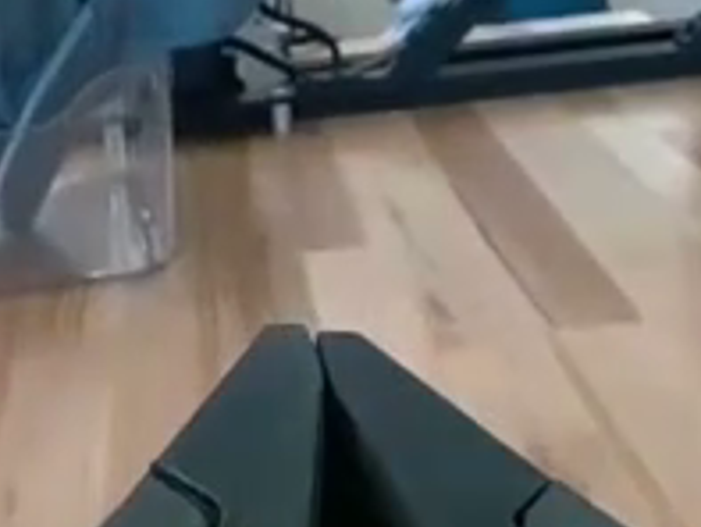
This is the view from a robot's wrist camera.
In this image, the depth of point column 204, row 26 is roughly 54 cm.
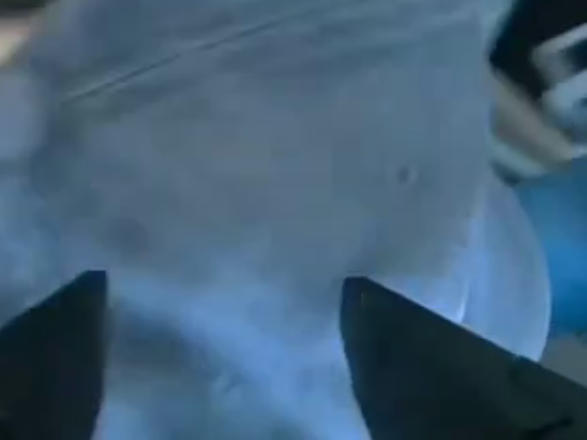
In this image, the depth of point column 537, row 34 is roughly 231 cm.
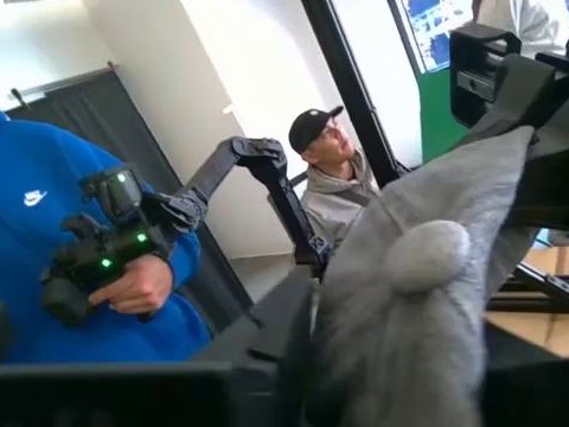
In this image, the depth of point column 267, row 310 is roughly 8 cm.
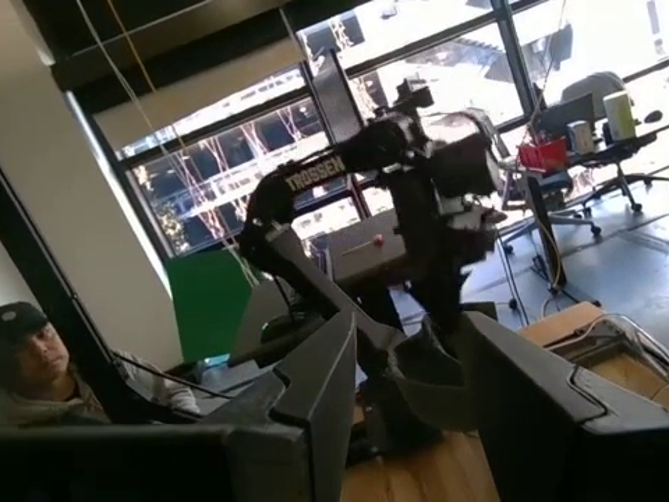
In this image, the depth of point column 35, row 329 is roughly 129 cm.
